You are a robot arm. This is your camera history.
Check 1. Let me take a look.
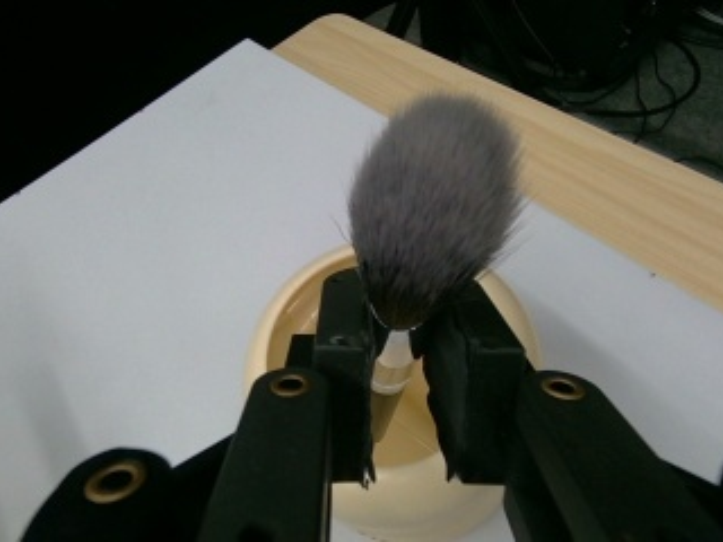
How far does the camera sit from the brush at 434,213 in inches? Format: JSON {"estimate_in": 2.9}
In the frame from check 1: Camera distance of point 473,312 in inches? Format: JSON {"estimate_in": 3.3}
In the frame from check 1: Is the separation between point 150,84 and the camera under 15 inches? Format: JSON {"estimate": false}
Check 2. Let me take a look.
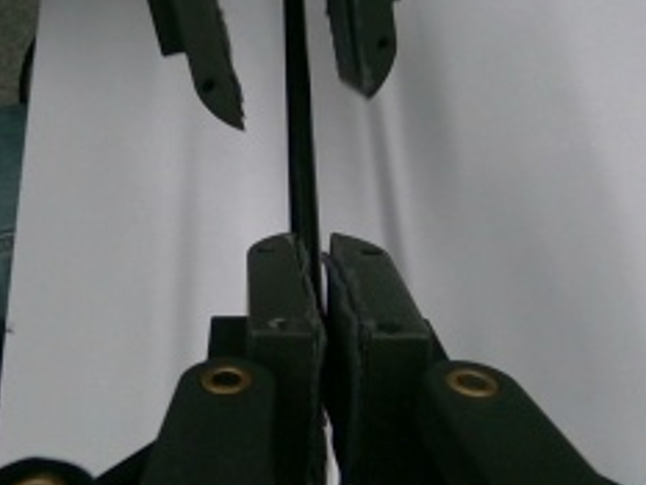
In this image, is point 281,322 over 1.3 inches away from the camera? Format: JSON {"estimate": true}
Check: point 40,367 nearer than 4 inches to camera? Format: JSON {"estimate": false}
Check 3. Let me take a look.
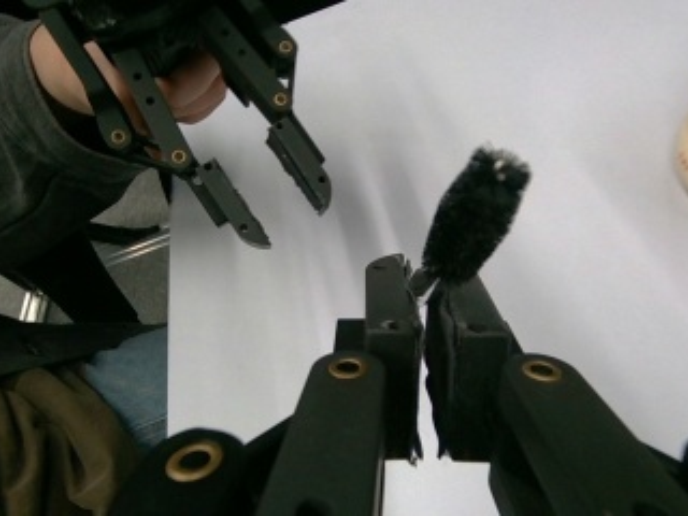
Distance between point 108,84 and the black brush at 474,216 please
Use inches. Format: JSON {"estimate_in": 6.8}
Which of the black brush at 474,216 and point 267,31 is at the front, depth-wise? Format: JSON {"estimate": "black brush at 474,216"}
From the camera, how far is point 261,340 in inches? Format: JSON {"estimate_in": 10.7}
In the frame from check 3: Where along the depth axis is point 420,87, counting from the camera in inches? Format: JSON {"estimate_in": 14.3}
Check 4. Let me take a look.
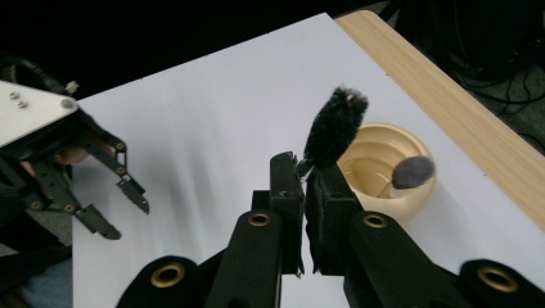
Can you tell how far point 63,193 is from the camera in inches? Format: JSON {"estimate_in": 9.1}
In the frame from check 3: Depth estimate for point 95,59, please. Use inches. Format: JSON {"estimate_in": 7.7}
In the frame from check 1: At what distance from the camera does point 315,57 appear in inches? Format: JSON {"estimate_in": 18.5}
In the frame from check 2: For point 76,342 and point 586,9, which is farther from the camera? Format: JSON {"estimate": "point 586,9"}
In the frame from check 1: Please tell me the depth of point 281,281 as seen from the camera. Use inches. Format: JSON {"estimate_in": 12.1}
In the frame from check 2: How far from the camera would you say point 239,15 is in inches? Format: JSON {"estimate_in": 10.4}
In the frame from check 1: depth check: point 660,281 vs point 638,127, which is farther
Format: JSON {"estimate": "point 638,127"}
